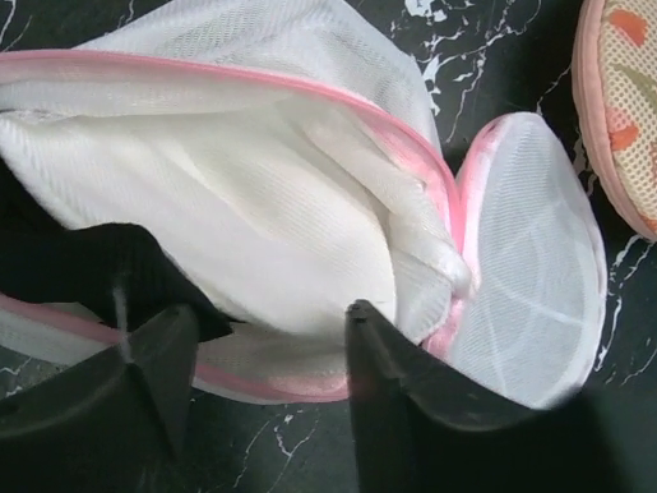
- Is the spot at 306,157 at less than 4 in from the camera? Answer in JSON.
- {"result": false}
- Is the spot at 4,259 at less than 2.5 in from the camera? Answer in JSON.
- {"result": false}
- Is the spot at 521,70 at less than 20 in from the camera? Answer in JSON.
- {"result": true}
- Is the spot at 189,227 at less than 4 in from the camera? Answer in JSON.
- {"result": false}
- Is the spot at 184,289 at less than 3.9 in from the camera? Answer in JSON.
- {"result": false}
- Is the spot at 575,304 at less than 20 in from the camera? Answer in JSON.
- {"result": true}
